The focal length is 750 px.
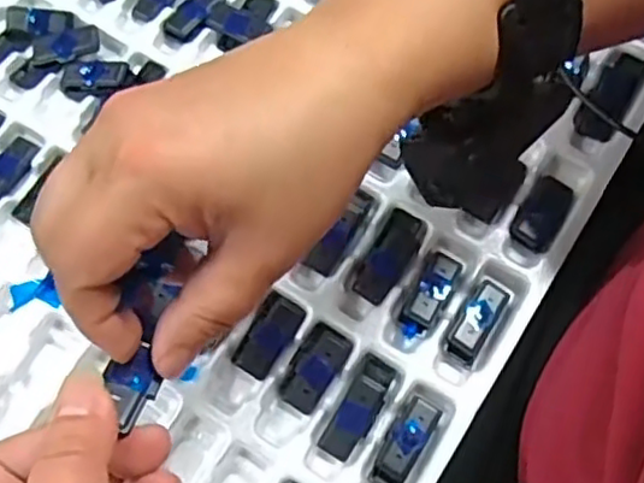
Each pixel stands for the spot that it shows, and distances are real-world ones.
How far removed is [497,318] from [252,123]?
0.688 ft

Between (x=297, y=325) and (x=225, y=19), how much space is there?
180 millimetres

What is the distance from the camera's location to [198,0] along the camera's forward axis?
42.7 cm

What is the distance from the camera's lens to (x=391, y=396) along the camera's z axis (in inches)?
14.17

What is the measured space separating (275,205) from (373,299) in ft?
0.582

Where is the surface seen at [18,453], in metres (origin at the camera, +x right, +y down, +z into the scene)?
(-0.092, 0.064, 0.226)

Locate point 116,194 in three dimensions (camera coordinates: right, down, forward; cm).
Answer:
(-5.5, -1.2, 19.7)

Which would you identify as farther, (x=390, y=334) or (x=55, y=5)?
(x=55, y=5)

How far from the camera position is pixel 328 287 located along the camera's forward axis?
37.1 centimetres

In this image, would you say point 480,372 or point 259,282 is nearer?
point 259,282

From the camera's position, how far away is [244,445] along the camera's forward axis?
35.2cm

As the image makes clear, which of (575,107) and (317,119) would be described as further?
(575,107)

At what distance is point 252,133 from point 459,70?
7.0 centimetres

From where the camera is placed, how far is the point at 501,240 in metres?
0.379

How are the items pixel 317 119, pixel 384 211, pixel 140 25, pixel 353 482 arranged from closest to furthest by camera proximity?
1. pixel 317 119
2. pixel 353 482
3. pixel 384 211
4. pixel 140 25

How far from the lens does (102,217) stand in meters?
0.199

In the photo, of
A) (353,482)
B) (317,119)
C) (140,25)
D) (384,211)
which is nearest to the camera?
(317,119)

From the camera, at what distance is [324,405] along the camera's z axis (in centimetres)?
35.7

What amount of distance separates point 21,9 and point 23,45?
0.023m

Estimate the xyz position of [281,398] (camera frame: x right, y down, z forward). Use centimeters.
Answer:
(-2.0, 7.5, 35.9)

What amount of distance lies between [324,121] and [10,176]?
24.2 cm

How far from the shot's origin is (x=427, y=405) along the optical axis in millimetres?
360

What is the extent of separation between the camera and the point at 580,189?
1.280 feet
